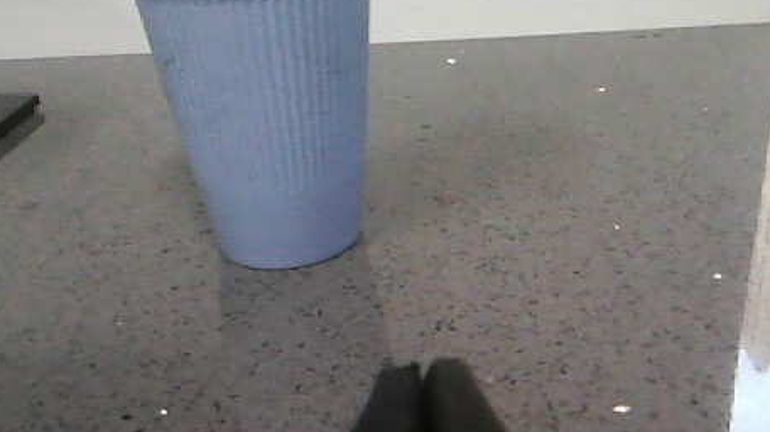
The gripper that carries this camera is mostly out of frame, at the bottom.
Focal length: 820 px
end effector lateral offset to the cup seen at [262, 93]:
left: 5.1 cm
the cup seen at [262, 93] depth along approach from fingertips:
15.9 cm
